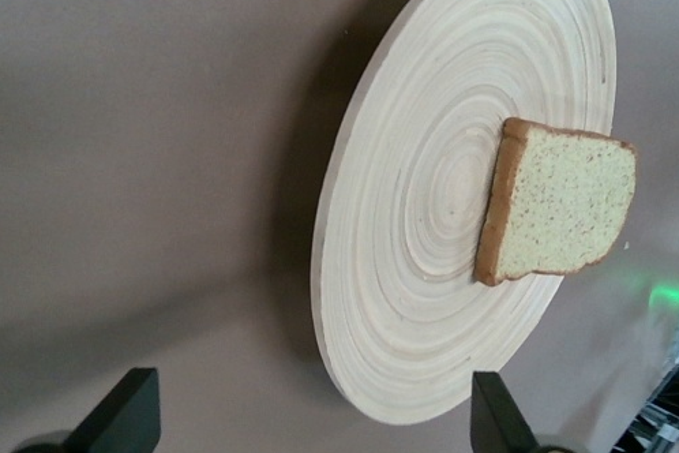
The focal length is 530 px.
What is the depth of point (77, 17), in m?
0.17
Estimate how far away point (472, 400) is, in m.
0.14
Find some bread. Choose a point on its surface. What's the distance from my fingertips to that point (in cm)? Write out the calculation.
Where the fingertips would meet: at (317, 381), depth ≈ 16.4 cm
Bread: at (562, 183), depth ≈ 37.3 cm
Forward = object depth − fingertip depth = 37.3 − 16.4 = 20.9 cm
Right of the fingertips ≈ 16.0 cm
Down from the fingertips ≈ -6.1 cm
Distance = √(forward² + right² + down²) = √(20.9² + 16.0² + (-6.1)²) = 27.0 cm
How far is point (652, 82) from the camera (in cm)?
58.2
